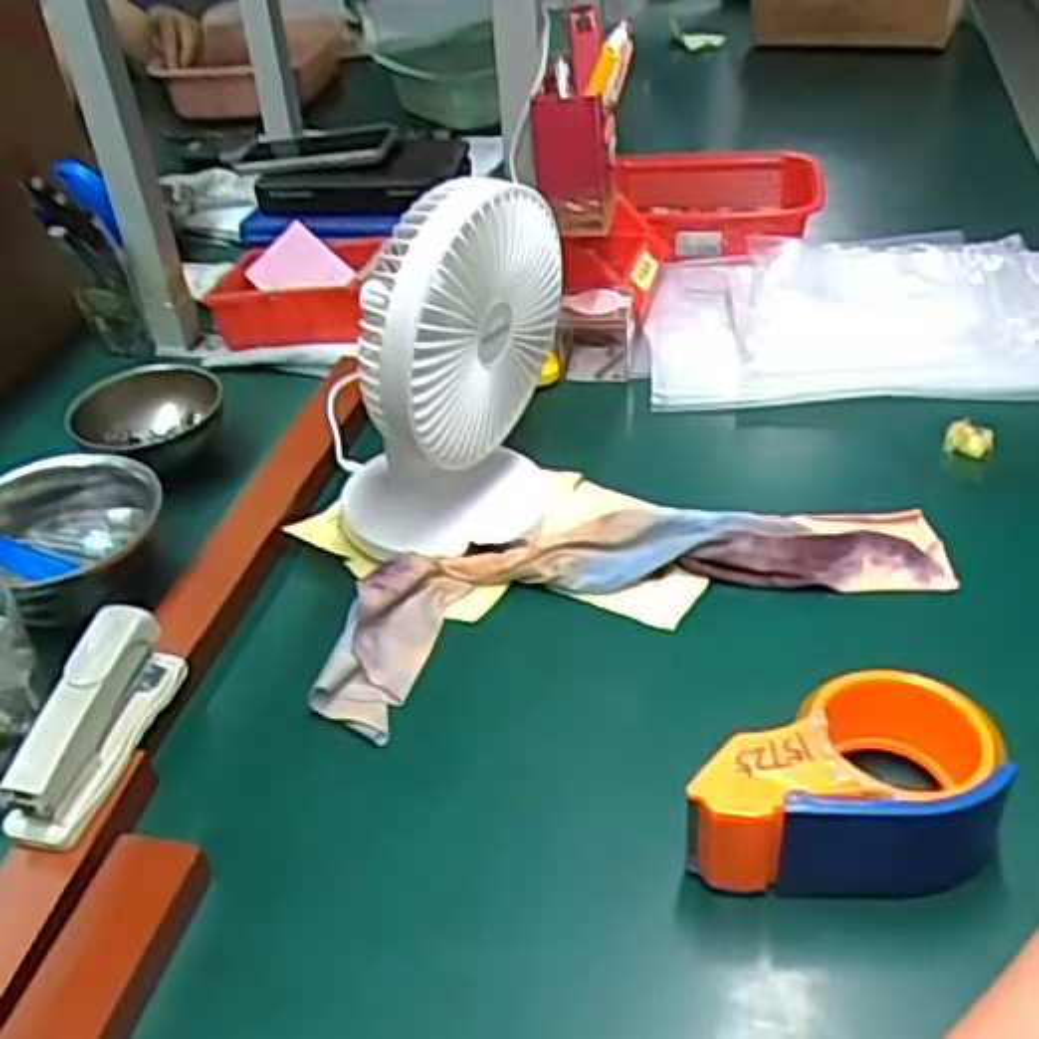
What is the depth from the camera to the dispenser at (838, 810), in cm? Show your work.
Opposite edges: (690, 782), (1012, 782)
Physical size across the line of sight ≈ 14.9 cm
Size in pixels = 1012 − 690 = 322 px
Focal length ≈ 1110 px
Depth = focal length × physical size ÷ size in pixels = 1110 × 14.9 ÷ 322 = 51.4 cm
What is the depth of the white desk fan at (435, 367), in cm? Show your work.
Opposite edges: (465, 176), (433, 556)
Physical size across the line of sight ≈ 23.6 cm
Size in pixels = √((465 − 433)² + (556 − 176)²) = 381 px
Depth = focal length × physical size ÷ size in pixels = 1110 × 23.6 ÷ 381 = 68.8 cm
